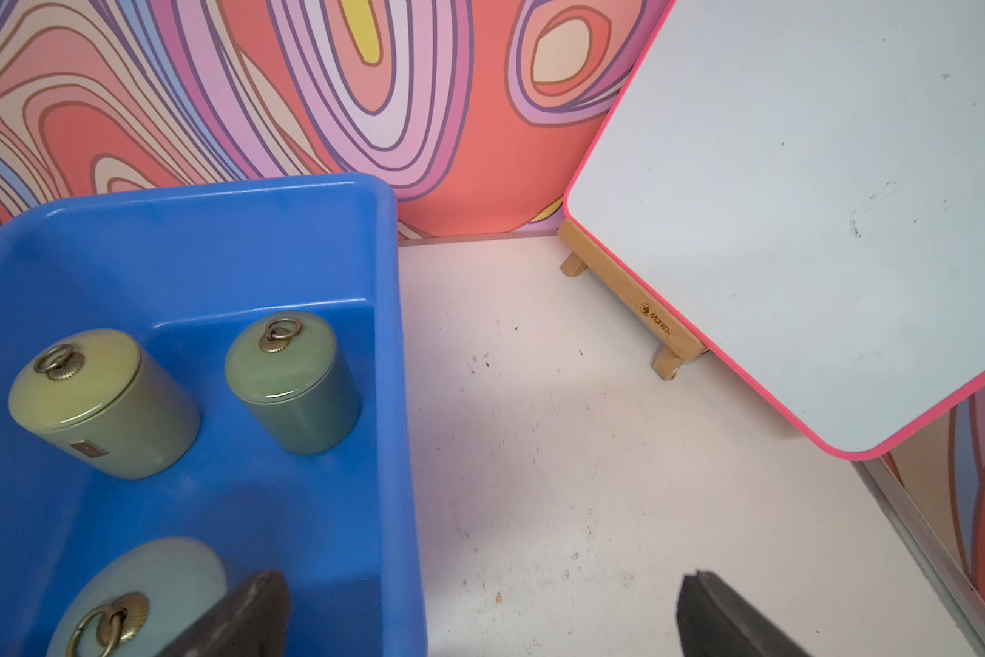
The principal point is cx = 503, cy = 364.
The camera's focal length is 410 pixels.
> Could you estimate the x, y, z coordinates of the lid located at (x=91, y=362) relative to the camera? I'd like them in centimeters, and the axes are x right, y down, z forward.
-27.9, 0.0, 28.5
